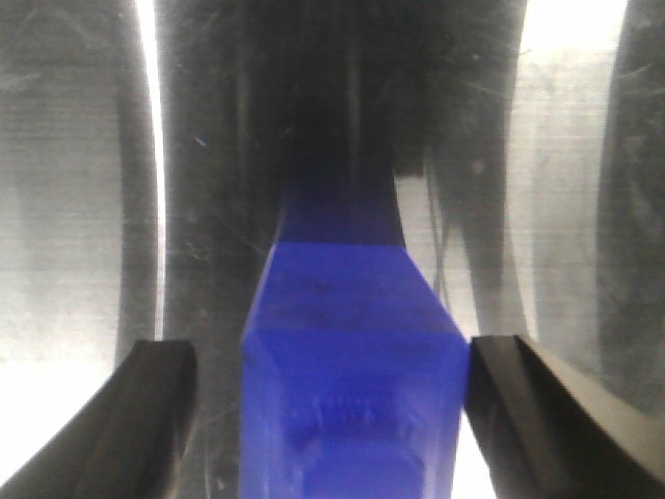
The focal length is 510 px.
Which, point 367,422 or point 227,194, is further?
point 227,194

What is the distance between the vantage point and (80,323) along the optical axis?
0.167 m

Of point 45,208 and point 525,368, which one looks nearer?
point 525,368

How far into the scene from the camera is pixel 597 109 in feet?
0.507

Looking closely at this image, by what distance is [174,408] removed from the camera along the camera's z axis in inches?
3.57

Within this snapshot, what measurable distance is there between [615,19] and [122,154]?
5.89 inches

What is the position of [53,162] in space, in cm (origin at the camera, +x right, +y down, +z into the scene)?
(-8.3, -2.1, 15.5)

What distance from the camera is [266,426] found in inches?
3.70

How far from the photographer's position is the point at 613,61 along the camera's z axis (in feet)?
0.498

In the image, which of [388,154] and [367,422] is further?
[388,154]

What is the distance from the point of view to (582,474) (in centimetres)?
7.3

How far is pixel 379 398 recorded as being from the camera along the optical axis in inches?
3.58

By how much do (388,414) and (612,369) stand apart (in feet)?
0.387

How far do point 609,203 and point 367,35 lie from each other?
0.090 metres

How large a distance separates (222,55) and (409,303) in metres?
0.090

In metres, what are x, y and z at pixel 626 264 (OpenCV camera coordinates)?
(0.093, 0.010, 0.165)

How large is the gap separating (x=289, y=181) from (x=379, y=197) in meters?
0.028

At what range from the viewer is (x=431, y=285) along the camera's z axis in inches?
6.54

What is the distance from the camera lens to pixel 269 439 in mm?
93

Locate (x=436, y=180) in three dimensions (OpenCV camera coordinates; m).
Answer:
(0.032, -0.016, 0.158)

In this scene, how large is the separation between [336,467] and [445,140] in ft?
0.335
